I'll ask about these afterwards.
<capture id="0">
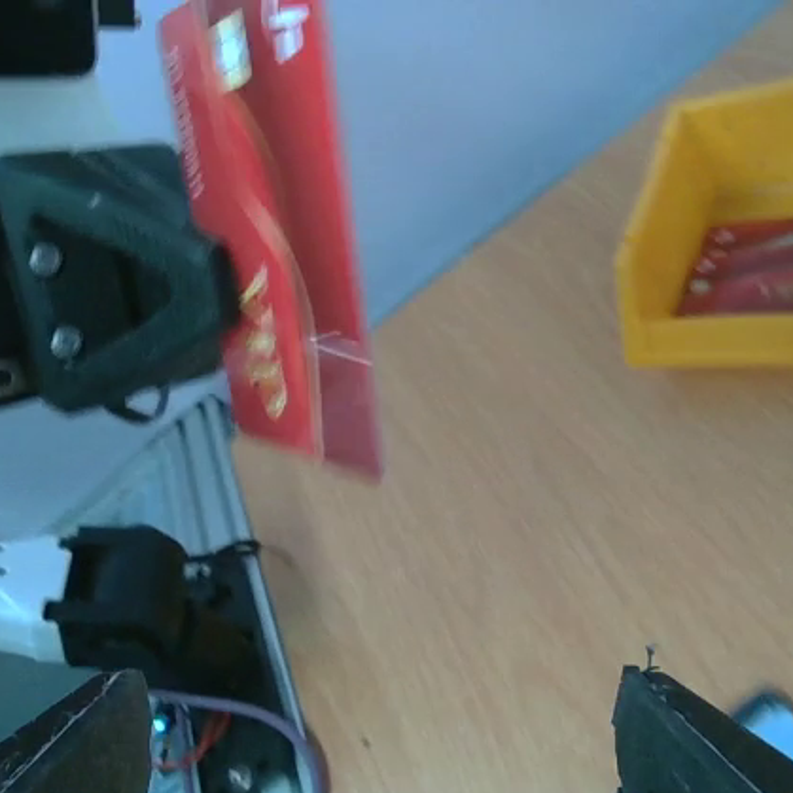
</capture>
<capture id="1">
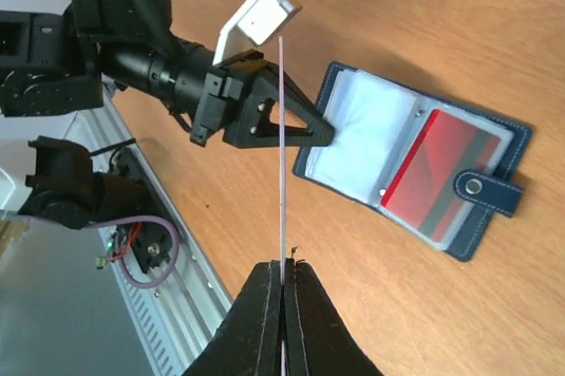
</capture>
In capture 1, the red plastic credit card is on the right.
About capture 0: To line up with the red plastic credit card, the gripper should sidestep left.
